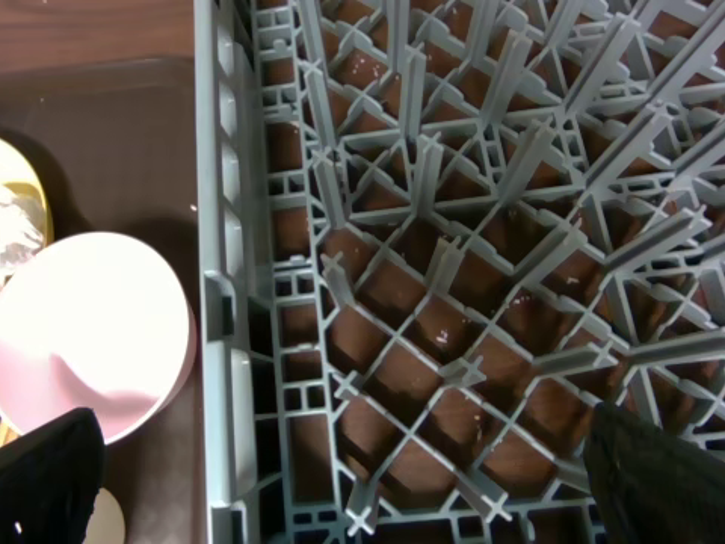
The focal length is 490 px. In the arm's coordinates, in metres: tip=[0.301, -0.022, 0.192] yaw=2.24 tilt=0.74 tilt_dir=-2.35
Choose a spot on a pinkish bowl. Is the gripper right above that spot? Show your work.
Pinkish bowl: pixel (91, 331)
Going straight down, the gripper lands at: (370, 435)
Gap right in the image ≈ -0.173 m
Gap up in the image ≈ 0.059 m
Image right, in the arm's axes = (cos(yaw), sin(yaw)) = (cos(2.24), sin(2.24)) = (-0.620, 0.784)
Image up, in the arm's axes = (-sin(yaw), cos(yaw)) = (-0.784, -0.620)
Move = gap right × image right + gap up × image up = -0.173 × (-0.620, 0.784) + 0.059 × (-0.784, -0.620) = (0.061, -0.172) m
New position = tip + move = (0.301, -0.022) + (0.061, -0.172) = (0.362, -0.194) m
Length of the move = √(0.061² + (-0.172)²) = 0.182 m
Lined up (within 0.02 m)? 0.182 ≥ 0.02, so no
